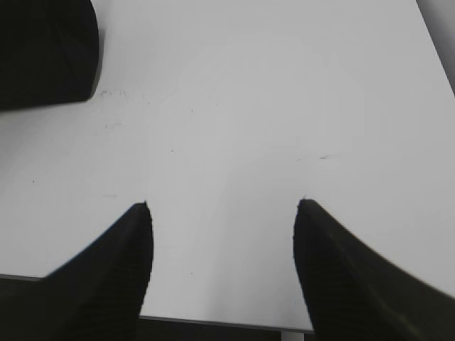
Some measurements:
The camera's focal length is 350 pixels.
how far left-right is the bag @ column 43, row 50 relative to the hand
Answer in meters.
I'd say 0.195 meters left.

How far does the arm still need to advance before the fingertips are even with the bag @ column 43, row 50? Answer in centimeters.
30.6 centimeters from the fingertips.

